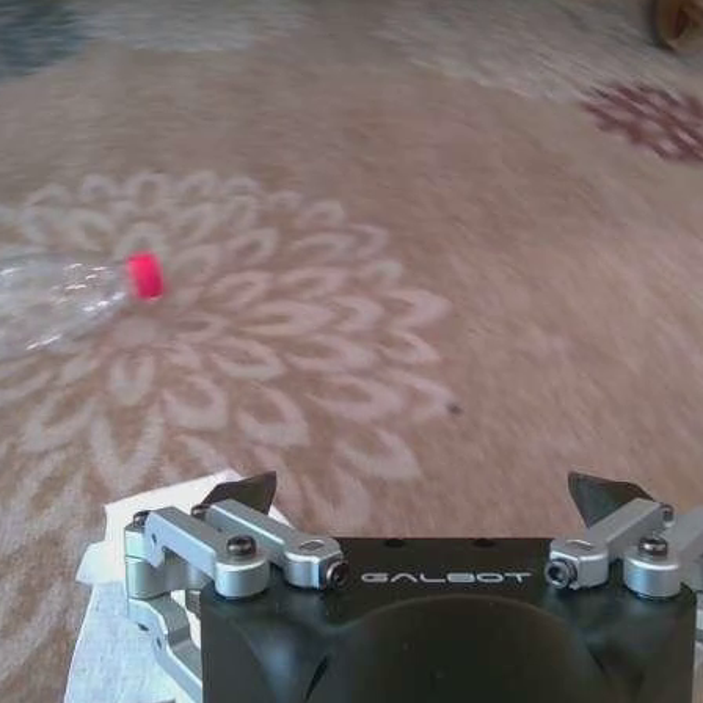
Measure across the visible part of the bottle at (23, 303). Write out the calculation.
True size ≈ 6.2 cm
Opposite edges: (13, 260), (35, 348)
Apparent size = √((35 - 13)² + (348 - 260)²) = 91 px
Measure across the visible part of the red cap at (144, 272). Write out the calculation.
True size ≈ 3.1 cm
Opposite edges: (139, 253), (152, 296)
Apparent size = √((152 - 139)² + (296 - 253)²) = 45 px
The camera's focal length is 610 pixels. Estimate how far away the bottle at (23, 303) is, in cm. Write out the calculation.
Depth = focal length · true size / apparent size = 610 · 6.2 / 91 = 41.6 cm
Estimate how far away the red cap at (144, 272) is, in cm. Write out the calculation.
Depth = focal length · true size / apparent size = 610 · 3.1 / 45 = 42.0 cm
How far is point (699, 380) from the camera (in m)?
0.453
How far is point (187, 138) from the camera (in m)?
0.626
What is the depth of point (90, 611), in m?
0.301
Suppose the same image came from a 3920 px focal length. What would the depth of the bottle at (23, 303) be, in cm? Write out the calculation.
Depth = focal length · true size / apparent size = 3920 · 6.2 / 91 = 267.1 cm
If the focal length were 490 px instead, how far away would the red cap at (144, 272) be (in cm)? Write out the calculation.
Depth = focal length · true size / apparent size = 490 · 3.1 / 45 = 33.8 cm
